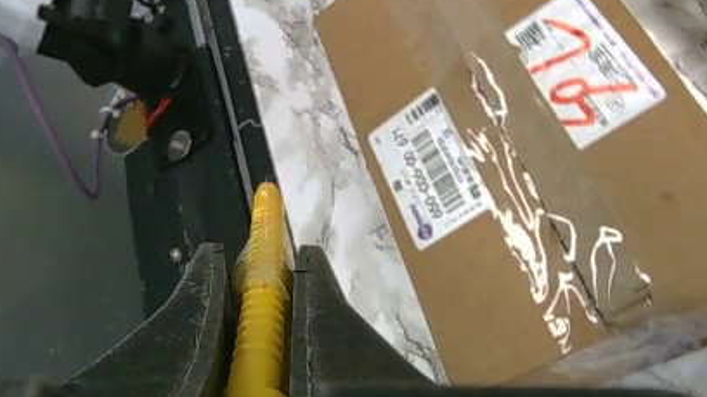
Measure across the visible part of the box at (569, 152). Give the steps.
Real size ≈ 14.6 cm
Opposite edges: (411, 272), (675, 73)
Size in the image = √((675 − 411)² + (272 − 73)²) = 331 px
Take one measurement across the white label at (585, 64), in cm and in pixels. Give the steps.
Real size ≈ 4.1 cm
Opposite edges: (543, 93), (622, 40)
Size in the image = √((622 − 543)² + (93 − 40)²) = 95 px
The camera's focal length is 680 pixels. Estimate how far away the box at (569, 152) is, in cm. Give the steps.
Distance = focal length × real size / size in the image = 680 × 14.6 / 331 = 30.0 cm
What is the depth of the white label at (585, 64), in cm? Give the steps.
Distance = focal length × real size / size in the image = 680 × 4.1 / 95 = 29.3 cm
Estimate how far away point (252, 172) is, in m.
0.560
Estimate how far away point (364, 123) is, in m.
0.378
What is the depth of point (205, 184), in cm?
58.8
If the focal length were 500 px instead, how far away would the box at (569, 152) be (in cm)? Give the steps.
Distance = focal length × real size / size in the image = 500 × 14.6 / 331 = 22.1 cm
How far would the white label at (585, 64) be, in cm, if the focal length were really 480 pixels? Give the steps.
Distance = focal length × real size / size in the image = 480 × 4.1 / 95 = 20.7 cm
